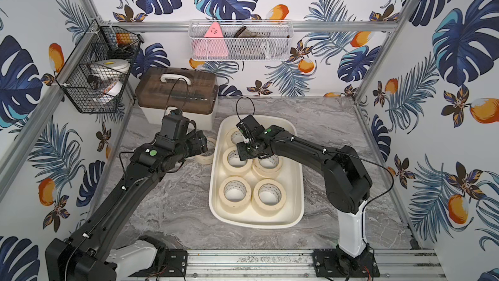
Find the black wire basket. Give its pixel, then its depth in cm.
(95, 80), 95.8 cm
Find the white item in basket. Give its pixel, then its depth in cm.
(112, 73), 81.9 cm
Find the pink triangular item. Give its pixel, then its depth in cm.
(213, 45), 88.6 cm
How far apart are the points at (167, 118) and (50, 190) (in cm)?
47.6
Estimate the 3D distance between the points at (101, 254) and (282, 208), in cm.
56.9
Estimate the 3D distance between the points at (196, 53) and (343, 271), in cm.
89.0
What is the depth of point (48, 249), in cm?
39.2
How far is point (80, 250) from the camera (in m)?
0.39
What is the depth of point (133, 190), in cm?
47.2
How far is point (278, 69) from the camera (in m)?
1.14
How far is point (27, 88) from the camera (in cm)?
63.4
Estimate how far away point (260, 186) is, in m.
0.85
